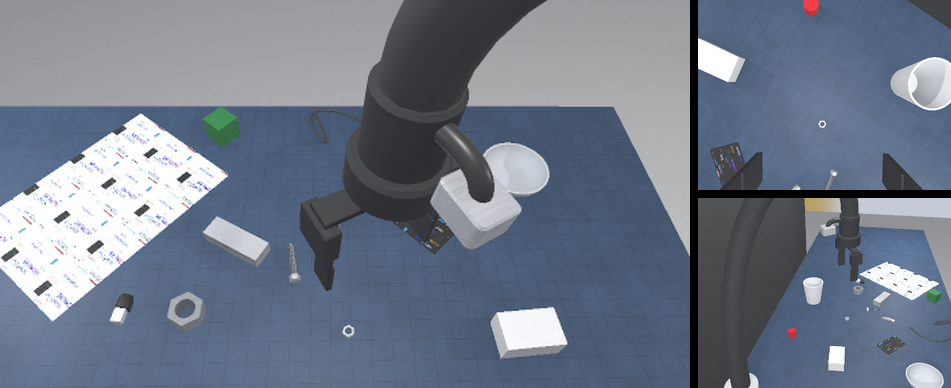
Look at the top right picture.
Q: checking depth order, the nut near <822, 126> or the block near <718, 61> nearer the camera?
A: The block
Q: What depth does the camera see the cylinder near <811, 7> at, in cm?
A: About 30.7 cm
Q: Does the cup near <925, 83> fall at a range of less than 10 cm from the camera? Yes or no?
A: No
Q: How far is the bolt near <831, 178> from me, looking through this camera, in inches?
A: About 13.8 in
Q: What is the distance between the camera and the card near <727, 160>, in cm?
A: About 34.4 cm
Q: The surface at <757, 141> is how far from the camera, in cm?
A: About 34.6 cm
